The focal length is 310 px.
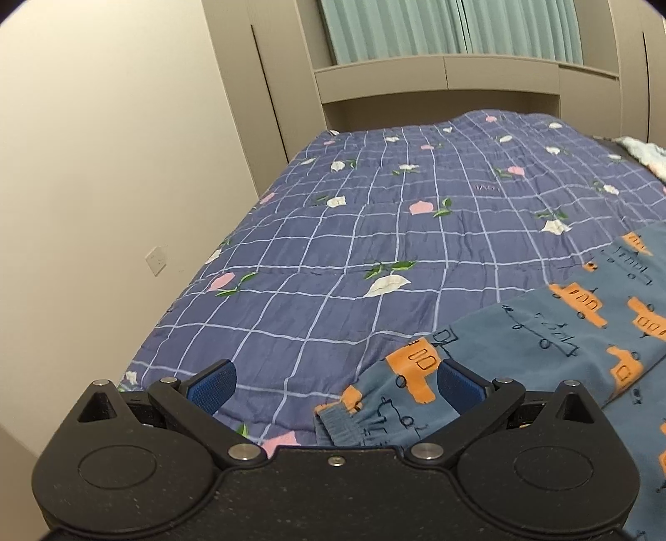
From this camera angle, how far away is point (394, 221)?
0.493 m

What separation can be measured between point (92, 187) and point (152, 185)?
31.8cm

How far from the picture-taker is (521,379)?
0.752ft

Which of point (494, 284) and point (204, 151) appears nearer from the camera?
point (494, 284)

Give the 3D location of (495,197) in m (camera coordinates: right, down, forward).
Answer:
(0.293, -0.166, 0.506)

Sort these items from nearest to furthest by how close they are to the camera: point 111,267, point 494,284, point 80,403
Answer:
point 80,403 < point 494,284 < point 111,267

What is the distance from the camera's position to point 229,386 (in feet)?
0.423

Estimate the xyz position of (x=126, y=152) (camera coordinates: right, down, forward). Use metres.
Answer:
(-0.864, -0.554, 0.974)

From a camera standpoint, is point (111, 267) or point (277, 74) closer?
point (111, 267)

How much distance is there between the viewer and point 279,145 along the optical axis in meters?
1.731

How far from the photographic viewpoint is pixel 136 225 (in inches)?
42.35

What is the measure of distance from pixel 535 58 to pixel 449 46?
24.62 inches

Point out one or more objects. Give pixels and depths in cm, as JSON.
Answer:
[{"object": "bed", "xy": [375, 258], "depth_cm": 42.2}]

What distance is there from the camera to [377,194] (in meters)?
0.598

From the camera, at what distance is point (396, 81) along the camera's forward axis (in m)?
1.382

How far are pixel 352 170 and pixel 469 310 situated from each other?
0.547 m

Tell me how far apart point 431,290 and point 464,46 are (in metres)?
2.048

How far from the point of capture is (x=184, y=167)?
1317mm
